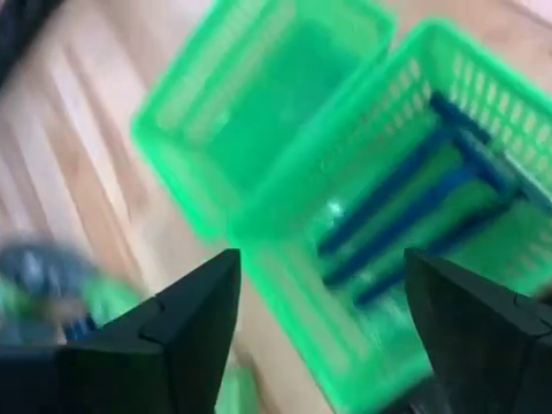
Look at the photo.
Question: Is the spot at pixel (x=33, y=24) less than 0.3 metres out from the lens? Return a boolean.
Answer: False

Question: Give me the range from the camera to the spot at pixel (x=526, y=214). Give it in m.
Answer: 0.178 metres

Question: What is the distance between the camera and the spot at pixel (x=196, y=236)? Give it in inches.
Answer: 11.6 inches

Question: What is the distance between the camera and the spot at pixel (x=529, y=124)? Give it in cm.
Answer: 15.5 centimetres

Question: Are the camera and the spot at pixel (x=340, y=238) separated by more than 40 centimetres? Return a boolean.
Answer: False

